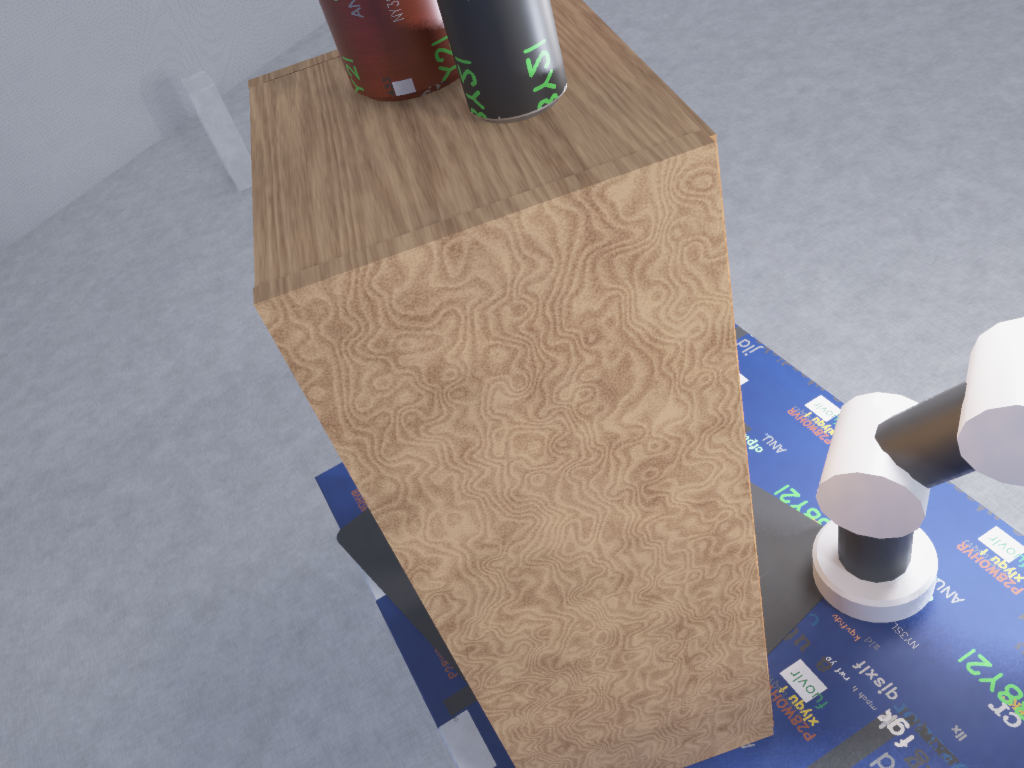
The camera is separated from the spot at pixel <527, 121> by 0.44 m.
From where the picture was taken, the spot at pixel <666, 738> is about 0.73 m away.
Measured from the camera, the spot at pixel <15, 597> is 2.14 m away.
When the spot at pixel <108, 341> and the spot at pixel <902, 336> are compared by camera distance, the farther is the spot at pixel <108, 341>.
